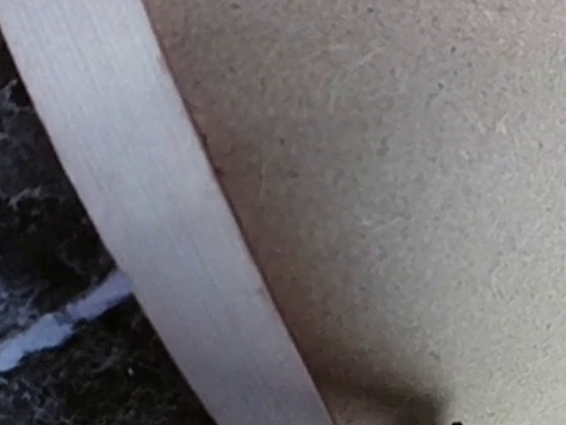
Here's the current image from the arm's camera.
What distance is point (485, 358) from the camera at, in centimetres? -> 9.6
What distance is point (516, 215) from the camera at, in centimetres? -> 8.6
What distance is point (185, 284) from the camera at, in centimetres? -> 6.4
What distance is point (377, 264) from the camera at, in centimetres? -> 8.3
